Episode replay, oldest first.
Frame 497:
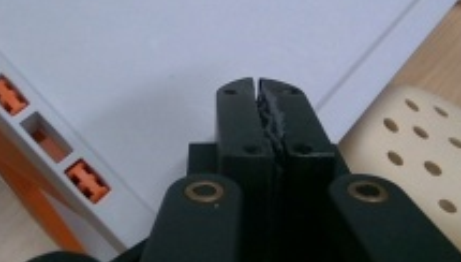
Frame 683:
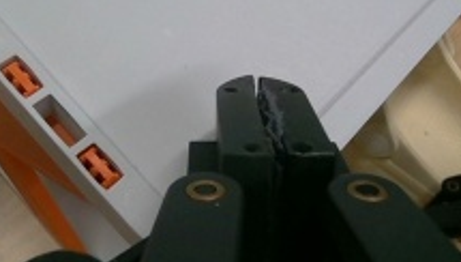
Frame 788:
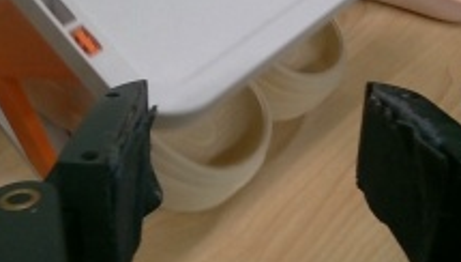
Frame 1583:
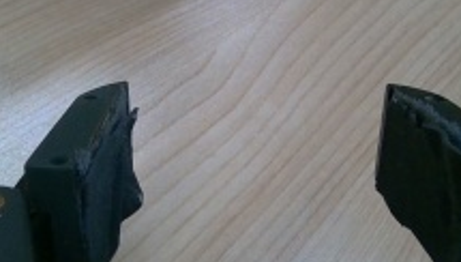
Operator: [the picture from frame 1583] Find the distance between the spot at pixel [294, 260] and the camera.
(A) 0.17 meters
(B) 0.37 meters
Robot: A
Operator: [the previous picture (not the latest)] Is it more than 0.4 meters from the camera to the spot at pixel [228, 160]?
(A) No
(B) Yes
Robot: A
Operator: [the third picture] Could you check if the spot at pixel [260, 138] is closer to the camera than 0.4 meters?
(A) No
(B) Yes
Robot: B
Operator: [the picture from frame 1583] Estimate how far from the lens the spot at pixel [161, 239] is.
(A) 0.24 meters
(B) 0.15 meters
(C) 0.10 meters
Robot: B
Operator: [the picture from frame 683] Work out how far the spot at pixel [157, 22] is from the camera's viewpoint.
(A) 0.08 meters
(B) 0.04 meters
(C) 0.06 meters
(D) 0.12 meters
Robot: D
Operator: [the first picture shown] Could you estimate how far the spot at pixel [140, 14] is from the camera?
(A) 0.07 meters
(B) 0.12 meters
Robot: B
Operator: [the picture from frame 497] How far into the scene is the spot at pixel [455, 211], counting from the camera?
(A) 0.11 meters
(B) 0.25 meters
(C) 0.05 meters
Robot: B
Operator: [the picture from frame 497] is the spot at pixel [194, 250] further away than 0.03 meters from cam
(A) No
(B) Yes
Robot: B
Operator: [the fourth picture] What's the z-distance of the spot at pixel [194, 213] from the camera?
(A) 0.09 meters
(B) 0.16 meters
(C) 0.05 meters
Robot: B
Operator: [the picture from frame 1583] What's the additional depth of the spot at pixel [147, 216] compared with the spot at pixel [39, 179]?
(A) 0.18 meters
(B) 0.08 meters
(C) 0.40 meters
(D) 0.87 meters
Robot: B
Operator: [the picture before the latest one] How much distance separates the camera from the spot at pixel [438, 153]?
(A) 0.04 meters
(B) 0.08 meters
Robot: B
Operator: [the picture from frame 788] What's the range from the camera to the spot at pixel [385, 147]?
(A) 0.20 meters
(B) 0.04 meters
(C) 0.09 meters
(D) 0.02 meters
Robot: C
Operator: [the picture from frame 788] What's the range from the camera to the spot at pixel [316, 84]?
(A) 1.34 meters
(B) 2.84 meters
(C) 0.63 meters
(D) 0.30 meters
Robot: D
